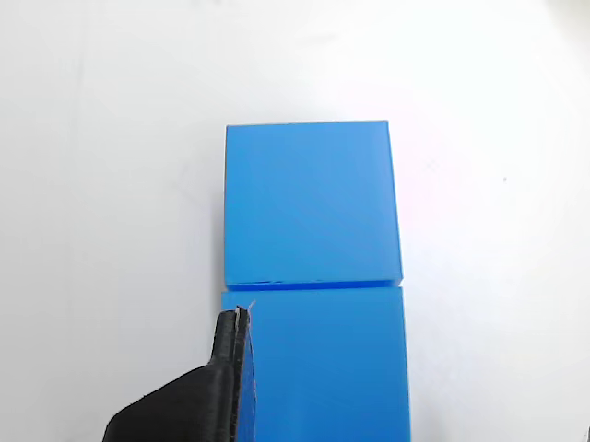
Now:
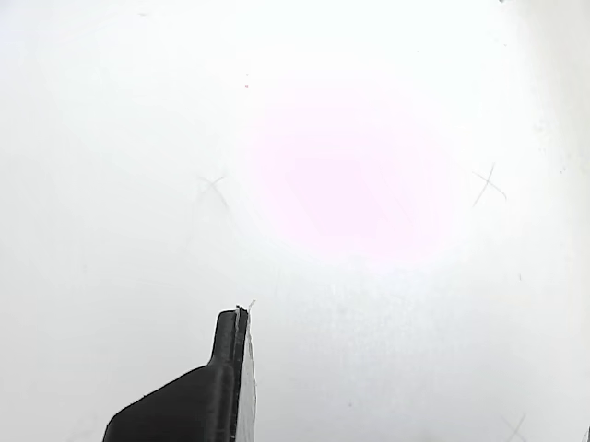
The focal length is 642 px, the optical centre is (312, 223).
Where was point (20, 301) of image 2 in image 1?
out of view
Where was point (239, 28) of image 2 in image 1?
out of view
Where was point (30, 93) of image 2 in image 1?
[496, 349]
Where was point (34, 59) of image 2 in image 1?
[482, 299]
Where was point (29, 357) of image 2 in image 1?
out of view
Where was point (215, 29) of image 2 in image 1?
out of view
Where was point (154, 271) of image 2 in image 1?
out of view
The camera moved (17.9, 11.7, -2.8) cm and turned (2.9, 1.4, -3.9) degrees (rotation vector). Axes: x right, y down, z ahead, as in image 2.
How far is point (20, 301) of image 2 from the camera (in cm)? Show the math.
Same point in image 1: out of view, so can't triangulate
Depth by eye ~ 20.7 cm
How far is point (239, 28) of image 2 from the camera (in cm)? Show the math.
Same point in image 1: out of view, so can't triangulate
Depth by eye ~ 26.1 cm
